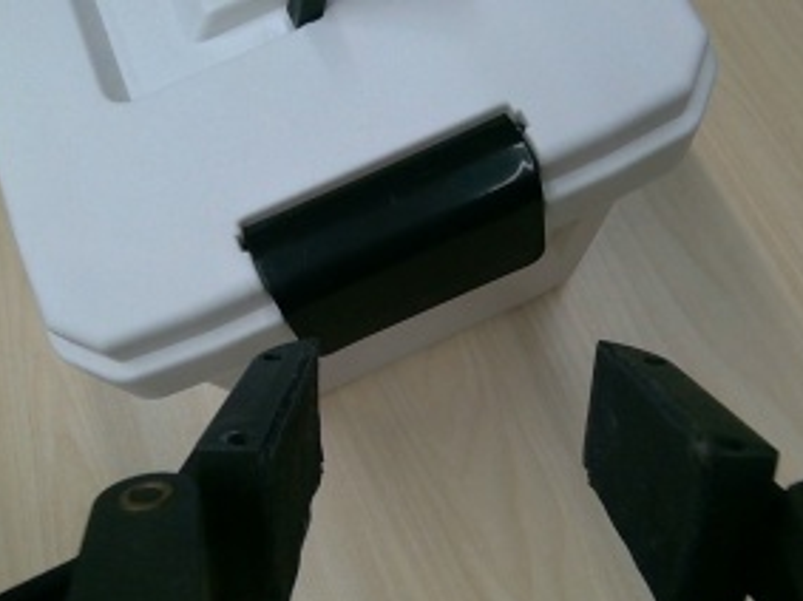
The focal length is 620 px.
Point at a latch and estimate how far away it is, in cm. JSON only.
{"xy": [404, 239], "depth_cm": 14.0}
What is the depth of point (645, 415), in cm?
8.5
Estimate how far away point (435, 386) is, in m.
0.276
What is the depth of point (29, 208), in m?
0.148
